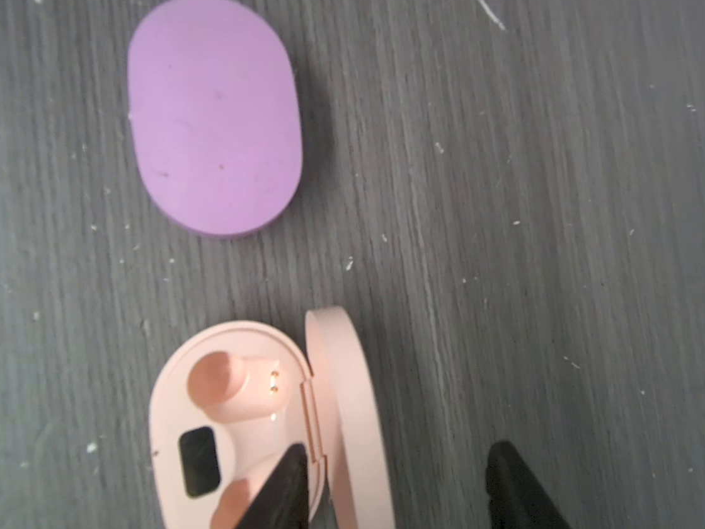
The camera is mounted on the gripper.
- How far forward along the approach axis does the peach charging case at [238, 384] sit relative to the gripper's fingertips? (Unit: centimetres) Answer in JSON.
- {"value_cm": 2.1}
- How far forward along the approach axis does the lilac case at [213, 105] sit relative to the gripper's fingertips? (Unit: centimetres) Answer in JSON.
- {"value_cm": 4.8}
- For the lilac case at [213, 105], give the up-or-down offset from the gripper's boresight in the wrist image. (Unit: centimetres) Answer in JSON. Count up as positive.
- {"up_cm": 6.3}
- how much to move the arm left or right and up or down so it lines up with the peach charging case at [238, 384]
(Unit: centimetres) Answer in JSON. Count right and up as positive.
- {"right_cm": -4.3, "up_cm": 0.1}
